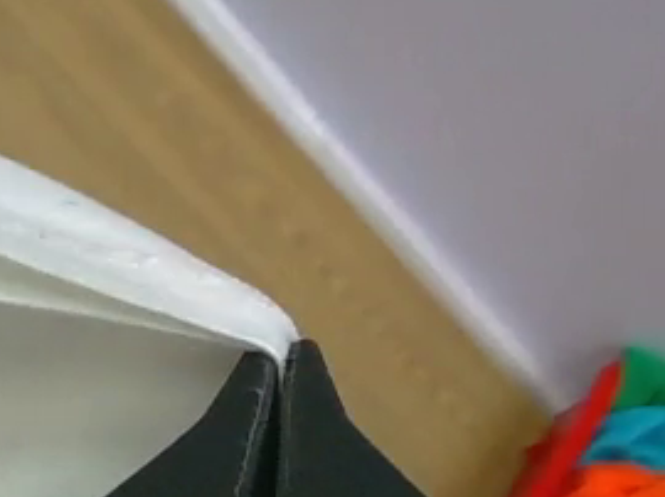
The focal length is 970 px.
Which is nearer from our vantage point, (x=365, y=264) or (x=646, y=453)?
(x=646, y=453)

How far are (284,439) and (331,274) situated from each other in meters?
0.579

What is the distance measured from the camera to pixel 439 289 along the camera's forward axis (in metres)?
0.725

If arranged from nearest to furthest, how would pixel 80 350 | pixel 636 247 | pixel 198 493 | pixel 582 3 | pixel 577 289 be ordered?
pixel 198 493 < pixel 80 350 < pixel 582 3 < pixel 636 247 < pixel 577 289

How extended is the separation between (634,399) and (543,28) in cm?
26.0

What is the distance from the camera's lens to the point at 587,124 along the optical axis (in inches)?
23.90

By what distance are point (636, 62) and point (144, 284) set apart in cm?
47.0

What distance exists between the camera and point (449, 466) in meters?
0.665

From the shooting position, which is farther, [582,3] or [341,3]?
[341,3]

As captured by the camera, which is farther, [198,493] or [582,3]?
[582,3]

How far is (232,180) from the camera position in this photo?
0.675m

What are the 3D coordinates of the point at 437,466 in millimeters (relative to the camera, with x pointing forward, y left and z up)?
(661, -71, -148)

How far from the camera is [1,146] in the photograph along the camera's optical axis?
60.1 centimetres

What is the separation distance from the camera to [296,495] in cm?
8.7

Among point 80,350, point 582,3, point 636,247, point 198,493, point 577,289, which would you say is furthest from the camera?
point 577,289

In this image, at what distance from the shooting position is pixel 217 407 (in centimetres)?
11.2

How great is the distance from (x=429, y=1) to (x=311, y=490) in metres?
0.573

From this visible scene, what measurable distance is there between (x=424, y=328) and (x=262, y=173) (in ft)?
0.532

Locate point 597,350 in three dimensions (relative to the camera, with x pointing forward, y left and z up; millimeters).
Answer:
(703, -192, -74)

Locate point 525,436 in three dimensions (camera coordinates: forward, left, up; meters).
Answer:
(0.708, -0.141, -0.137)

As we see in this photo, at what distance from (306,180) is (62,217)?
0.540 meters

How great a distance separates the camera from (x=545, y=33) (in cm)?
59.1

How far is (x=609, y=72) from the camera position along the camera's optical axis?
22.80 inches
